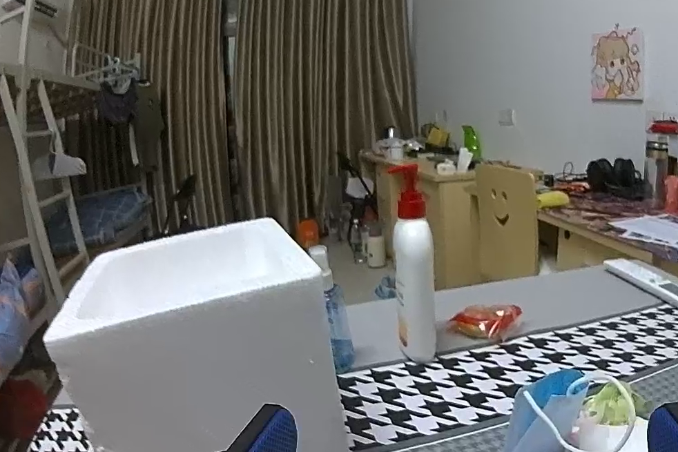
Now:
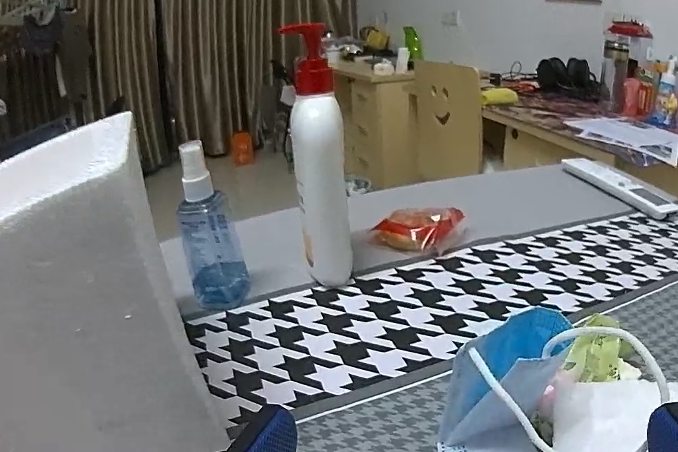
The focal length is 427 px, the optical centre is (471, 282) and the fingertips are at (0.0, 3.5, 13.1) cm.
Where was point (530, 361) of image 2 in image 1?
[561, 397]
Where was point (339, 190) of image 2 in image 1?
[429, 290]
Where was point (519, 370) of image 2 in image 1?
[553, 403]
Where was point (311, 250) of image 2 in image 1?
[406, 334]
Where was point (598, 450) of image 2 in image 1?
out of view
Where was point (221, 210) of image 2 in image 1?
[334, 298]
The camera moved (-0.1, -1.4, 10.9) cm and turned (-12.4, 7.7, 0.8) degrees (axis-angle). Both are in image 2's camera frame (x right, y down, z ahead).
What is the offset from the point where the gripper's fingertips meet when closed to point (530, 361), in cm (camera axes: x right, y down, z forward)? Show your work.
Same point in image 1: (561, 397)
Lens distortion: too large to triangulate
Estimated depth ≈ 15.1 cm
Right of the camera = (x - centre x) × depth / focal length = (530 - 471) × 15.1 / 427 = 2.1 cm
Down from the camera = (y - centre y) × depth / focal length = (361 - 282) × 15.1 / 427 = 2.8 cm
From the fingertips = (right, down, depth) - fingertips = (2.1, 2.8, 15.1) - (0.0, 3.5, 13.1) = (2.1, -0.7, 2.0) cm
Between the fingers? no
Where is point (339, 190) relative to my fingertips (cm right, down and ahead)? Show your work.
Same point in image 1: (429, 290)
Lens distortion: too large to triangulate
Estimated depth ≈ 28.6 cm
Right of the camera ≈ -9.3 cm
Down from the camera ≈ -6.5 cm
From the fingertips = (right, down, depth) - fingertips = (-9.3, -6.5, 28.6) - (0.0, 3.5, 13.1) = (-9.3, -10.0, 15.5) cm
Between the fingers? no
